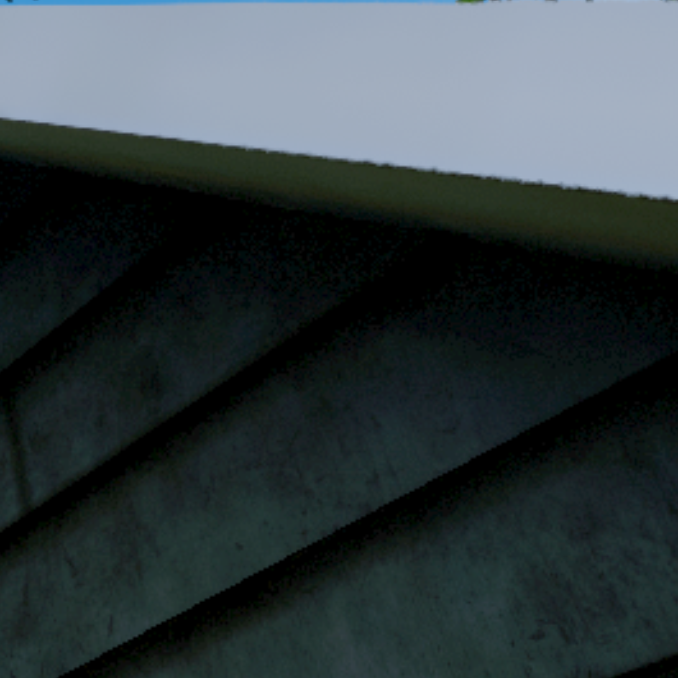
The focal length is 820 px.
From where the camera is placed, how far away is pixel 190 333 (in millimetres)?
1173

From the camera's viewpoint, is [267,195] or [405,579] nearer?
[405,579]

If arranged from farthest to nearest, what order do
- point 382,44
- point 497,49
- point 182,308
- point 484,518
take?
point 182,308 > point 484,518 > point 382,44 > point 497,49

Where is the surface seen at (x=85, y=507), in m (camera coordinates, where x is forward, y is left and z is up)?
(1.25, 0.39, -0.26)

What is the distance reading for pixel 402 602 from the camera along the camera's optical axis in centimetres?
95

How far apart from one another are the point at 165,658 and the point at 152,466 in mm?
261

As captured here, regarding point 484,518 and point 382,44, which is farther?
point 484,518

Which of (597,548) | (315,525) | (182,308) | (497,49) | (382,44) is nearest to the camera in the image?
(497,49)

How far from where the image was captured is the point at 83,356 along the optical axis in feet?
4.25

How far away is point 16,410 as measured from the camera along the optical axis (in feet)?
4.47

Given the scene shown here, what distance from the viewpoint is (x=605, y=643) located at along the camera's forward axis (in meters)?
0.82

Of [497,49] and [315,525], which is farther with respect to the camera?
[315,525]

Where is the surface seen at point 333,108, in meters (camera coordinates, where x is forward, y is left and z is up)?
(0.72, 0.01, 0.20)

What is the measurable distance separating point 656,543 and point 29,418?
3.21 ft

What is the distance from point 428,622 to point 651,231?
0.50 meters

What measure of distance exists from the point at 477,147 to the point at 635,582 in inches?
18.3

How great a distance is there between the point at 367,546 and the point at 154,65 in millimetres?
598

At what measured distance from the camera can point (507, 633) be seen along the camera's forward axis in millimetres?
875

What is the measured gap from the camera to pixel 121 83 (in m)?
0.87

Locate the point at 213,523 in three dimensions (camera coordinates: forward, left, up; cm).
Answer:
(110, 17, -25)

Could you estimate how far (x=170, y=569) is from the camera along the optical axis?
1.13m

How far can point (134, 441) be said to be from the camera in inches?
47.0

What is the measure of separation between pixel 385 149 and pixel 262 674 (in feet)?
2.26
